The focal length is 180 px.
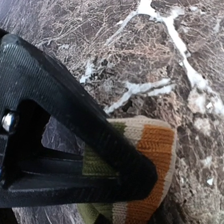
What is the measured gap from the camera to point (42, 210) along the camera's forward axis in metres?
0.148

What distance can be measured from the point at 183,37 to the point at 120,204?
0.335 feet

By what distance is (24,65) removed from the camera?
0.048m

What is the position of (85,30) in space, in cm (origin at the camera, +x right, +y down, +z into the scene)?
(-2.5, -7.4, 15.1)

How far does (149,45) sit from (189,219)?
11.2cm

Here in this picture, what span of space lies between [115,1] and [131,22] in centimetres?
3.4

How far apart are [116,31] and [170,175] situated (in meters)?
0.110

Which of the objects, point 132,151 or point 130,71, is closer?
point 132,151

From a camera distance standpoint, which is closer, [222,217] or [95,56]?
[222,217]

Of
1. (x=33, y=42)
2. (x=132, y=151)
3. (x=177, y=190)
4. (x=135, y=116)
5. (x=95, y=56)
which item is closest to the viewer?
(x=132, y=151)

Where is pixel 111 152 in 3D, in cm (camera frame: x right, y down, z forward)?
(0.0, 1.4, 6.3)

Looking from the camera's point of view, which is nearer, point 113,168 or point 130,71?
point 113,168

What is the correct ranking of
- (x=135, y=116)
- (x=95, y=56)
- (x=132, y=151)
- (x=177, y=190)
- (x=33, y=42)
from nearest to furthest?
(x=132, y=151)
(x=177, y=190)
(x=135, y=116)
(x=95, y=56)
(x=33, y=42)

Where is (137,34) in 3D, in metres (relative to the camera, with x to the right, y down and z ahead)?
(0.018, -0.056, 0.120)

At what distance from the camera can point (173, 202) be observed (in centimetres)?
9.0

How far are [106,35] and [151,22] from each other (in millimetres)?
38

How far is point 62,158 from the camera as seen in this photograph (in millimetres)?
91

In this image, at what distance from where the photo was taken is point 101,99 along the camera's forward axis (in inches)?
5.05

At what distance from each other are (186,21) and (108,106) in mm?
80

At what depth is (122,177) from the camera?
0.219 feet

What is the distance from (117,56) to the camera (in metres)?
0.127

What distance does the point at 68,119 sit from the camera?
5.5cm

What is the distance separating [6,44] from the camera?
44 millimetres
